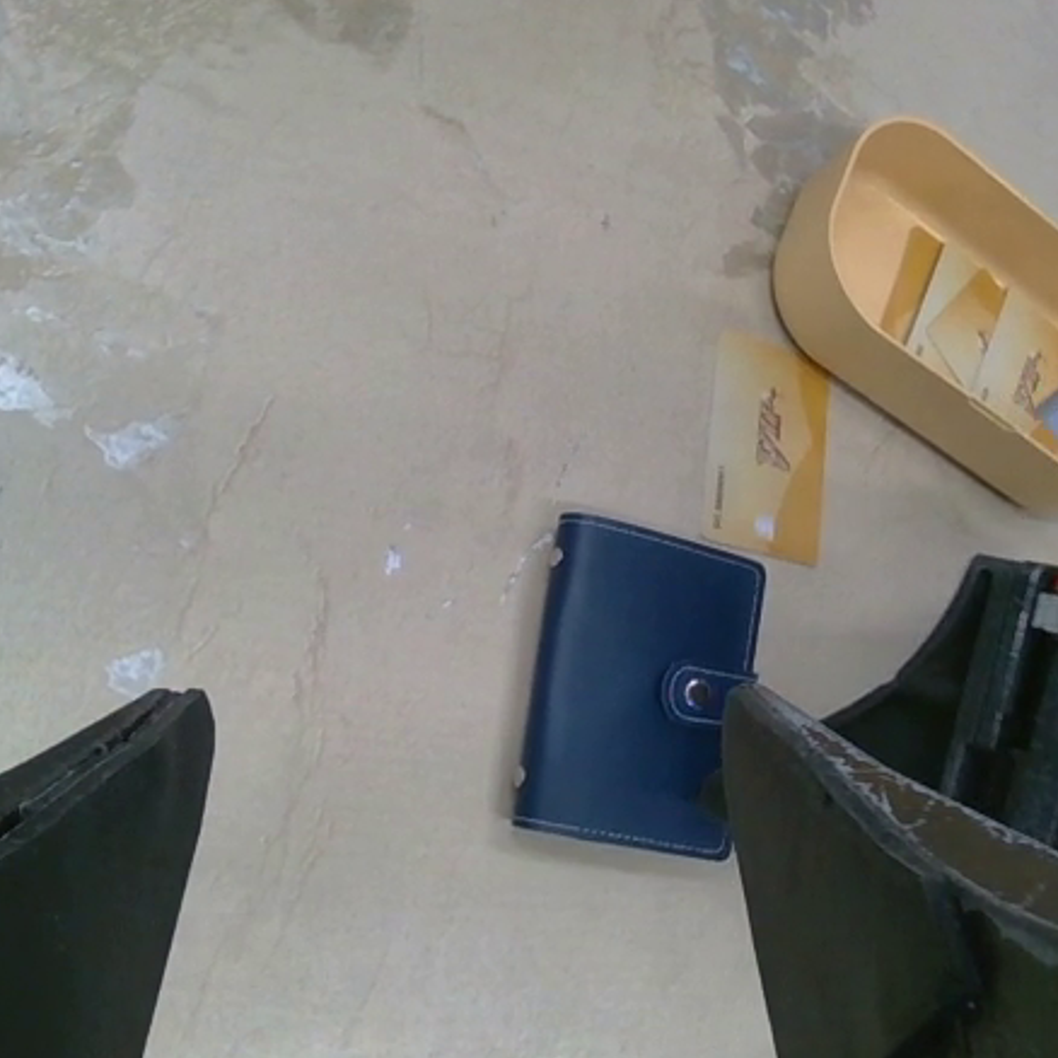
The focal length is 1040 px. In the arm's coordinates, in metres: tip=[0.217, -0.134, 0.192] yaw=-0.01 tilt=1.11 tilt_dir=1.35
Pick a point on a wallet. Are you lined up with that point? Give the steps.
Wallet: at (648, 634)
Going straight down, the gripper lands at: (248, 748)
Offset right in the image ≈ 0.125 m
Offset up in the image ≈ 0.039 m
Image right, in the arm's axes = (cos(yaw), sin(yaw)) = (cos(-0.01), sin(-0.01)) = (1.000, -0.010)
Image up, in the arm's axes = (-sin(yaw), cos(yaw)) = (0.010, 1.000)
Move = offset right * image right + offset up * image up = 0.125 * (1.000, -0.010) + 0.039 * (0.010, 1.000) = (0.125, 0.038) m
Goal = tip + move = (0.217, -0.134) + (0.125, 0.038) = (0.342, -0.096) m
Length of the move = sqrt(0.125^2 + 0.038^2) = 0.131 m
Lined up (within 0.02 m)? 0.131 >= 0.02, so no
